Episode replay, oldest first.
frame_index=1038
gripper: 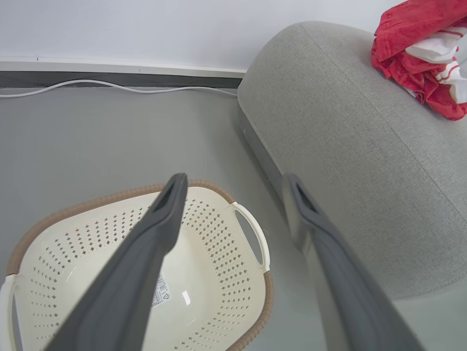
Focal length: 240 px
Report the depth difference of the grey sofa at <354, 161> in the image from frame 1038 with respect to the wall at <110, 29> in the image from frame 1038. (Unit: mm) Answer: -65
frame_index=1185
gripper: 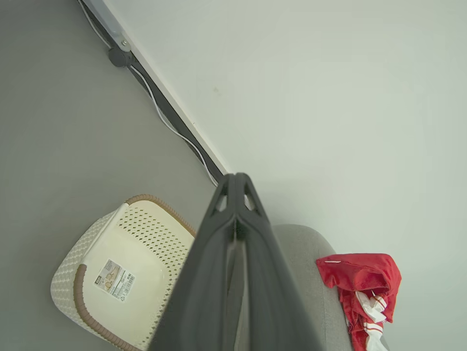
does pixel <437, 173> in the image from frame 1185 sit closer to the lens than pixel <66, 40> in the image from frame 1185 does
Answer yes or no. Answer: no
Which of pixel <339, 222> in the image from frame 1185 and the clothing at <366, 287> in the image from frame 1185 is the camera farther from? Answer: pixel <339, 222> in the image from frame 1185
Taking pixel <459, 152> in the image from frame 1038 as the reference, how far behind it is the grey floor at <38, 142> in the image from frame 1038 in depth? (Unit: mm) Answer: 53
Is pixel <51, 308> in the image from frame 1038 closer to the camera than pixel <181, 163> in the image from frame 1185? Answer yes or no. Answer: yes
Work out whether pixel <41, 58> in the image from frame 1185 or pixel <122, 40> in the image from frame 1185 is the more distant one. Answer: pixel <122, 40> in the image from frame 1185
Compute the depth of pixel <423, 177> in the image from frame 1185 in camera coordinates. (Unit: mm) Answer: 649
